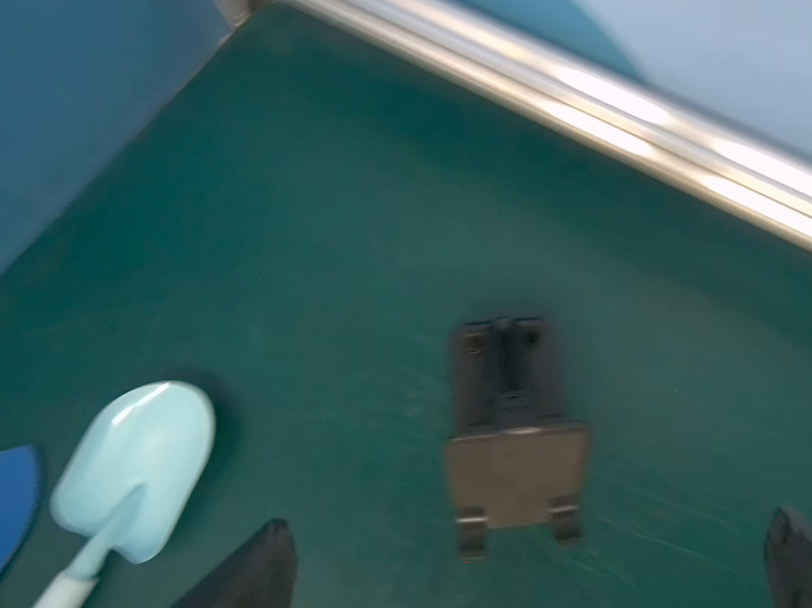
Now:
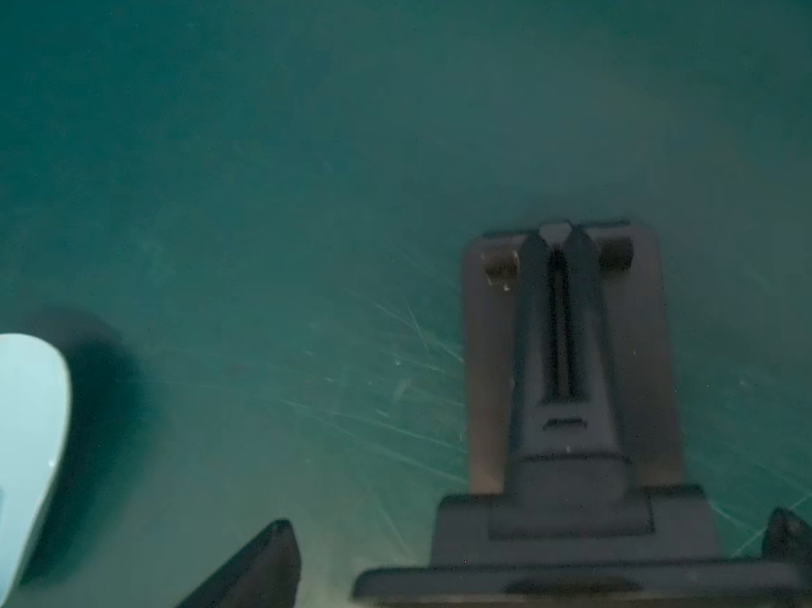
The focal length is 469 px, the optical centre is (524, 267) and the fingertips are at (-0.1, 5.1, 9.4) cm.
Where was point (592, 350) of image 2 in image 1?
[523, 370]
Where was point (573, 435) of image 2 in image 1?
[519, 401]
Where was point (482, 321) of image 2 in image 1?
[463, 369]
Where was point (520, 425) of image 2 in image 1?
[494, 399]
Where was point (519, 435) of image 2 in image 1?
[494, 402]
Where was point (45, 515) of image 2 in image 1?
[189, 496]
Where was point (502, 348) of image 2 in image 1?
[474, 382]
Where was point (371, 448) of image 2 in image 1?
[395, 445]
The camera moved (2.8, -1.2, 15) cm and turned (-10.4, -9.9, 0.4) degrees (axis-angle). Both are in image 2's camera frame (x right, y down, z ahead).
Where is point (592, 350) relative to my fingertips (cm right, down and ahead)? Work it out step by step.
Same point in image 1: (523, 370)
Lens distortion: small, but non-square pixels can throw off triangulation
Depth by eye ≈ 10.5 cm
Right of the camera ≈ 1.5 cm
Down from the camera ≈ 1.7 cm
From the fingertips = (right, down, depth) - fingertips = (1.5, 1.7, 10.5) - (-0.1, 5.1, 9.4) = (1.6, -3.4, 1.1) cm
Between the fingers? no
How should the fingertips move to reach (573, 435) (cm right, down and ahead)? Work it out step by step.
Same point in image 1: (519, 401)
Lens distortion: small, but non-square pixels can throw off triangulation
Depth by eye ≈ 9.0 cm
Right of the camera ≈ 0.9 cm
Down from the camera ≈ 3.0 cm
From the fingertips = (right, down, depth) - fingertips = (0.9, 3.0, 9.0) - (-0.1, 5.1, 9.4) = (1.0, -2.1, -0.4) cm
Between the fingers? no
